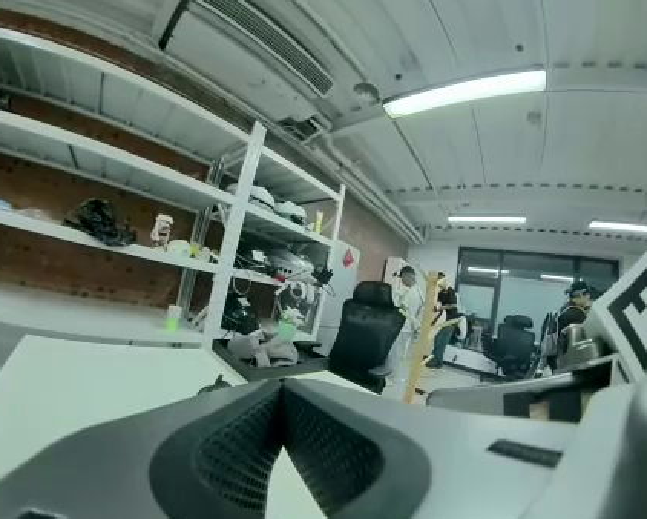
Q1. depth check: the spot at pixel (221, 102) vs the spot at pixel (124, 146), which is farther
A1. the spot at pixel (221, 102)

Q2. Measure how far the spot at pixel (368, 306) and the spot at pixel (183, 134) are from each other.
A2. roughly 182 cm

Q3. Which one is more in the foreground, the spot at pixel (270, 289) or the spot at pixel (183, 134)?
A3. the spot at pixel (183, 134)

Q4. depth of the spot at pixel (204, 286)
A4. roughly 177 cm

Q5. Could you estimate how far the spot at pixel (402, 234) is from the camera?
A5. roughly 490 cm

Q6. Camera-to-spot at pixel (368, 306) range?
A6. roughly 172 cm

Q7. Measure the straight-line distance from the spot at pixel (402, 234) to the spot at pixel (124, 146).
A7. roughly 481 cm

